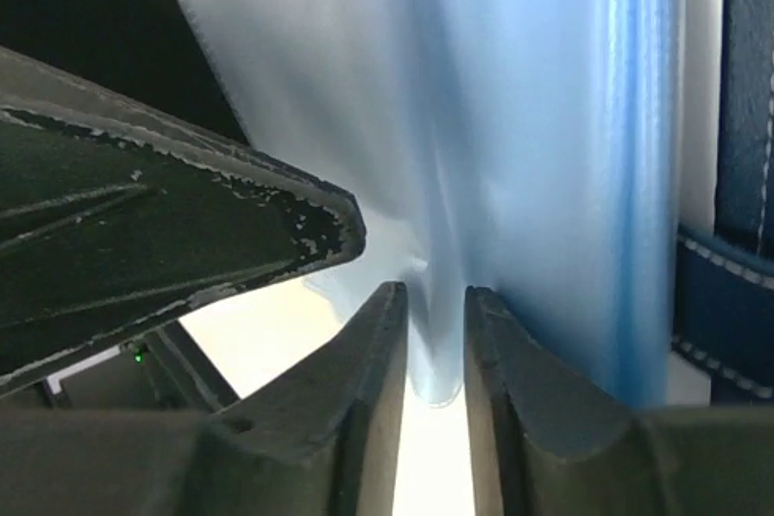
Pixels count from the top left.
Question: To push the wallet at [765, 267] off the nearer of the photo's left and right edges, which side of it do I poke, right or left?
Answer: Left.

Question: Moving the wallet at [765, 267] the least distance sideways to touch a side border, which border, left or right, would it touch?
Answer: Right.

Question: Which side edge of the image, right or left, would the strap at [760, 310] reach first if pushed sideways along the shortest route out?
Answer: Right.

